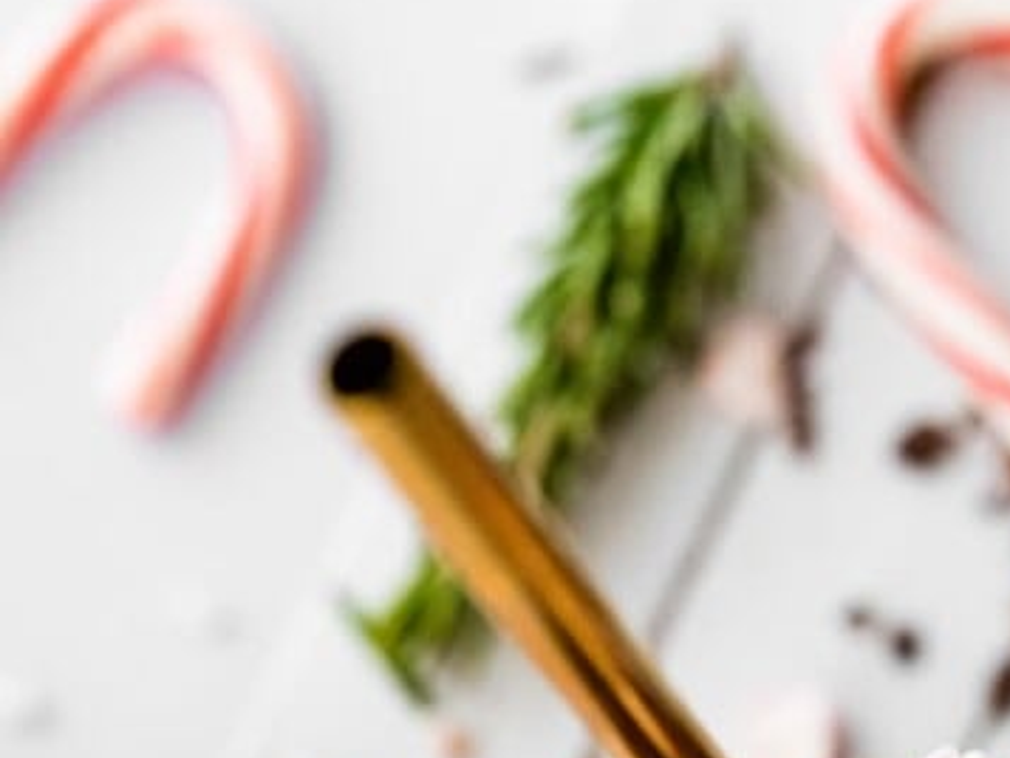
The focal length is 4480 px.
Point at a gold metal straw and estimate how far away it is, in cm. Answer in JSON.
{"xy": [564, 626], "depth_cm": 32.9}
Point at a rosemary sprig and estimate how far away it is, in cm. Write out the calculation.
Position in the image: (609, 306)
Edges: (400, 685), (734, 63)
Apparent size = √((734 − 400)² + (685 − 63)²) = 706 px
Real size ≈ 7.7 cm
Depth = focal length × real size / apparent size = 4480 × 7.7 / 706 = 48.9 cm
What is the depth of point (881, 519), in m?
0.496
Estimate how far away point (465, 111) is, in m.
0.531
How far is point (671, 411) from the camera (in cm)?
49.7
